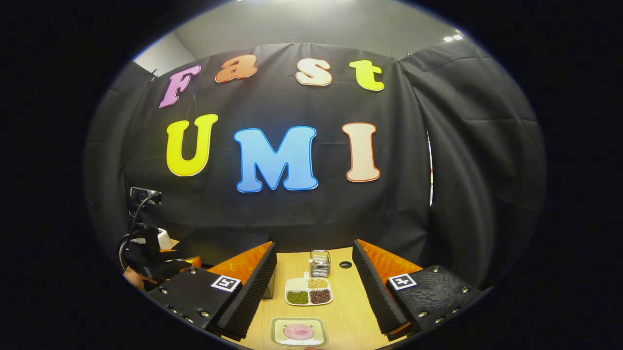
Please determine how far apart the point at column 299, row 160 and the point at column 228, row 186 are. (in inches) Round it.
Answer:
~13 in
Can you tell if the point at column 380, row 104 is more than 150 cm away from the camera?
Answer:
no
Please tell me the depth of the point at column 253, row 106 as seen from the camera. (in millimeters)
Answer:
Around 589 mm.
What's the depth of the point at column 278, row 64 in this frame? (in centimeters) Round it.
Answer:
That's 59 cm.
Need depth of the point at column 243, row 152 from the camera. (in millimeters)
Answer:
603 mm, roughly.
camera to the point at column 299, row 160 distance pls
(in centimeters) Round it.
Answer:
The depth is 64 cm.
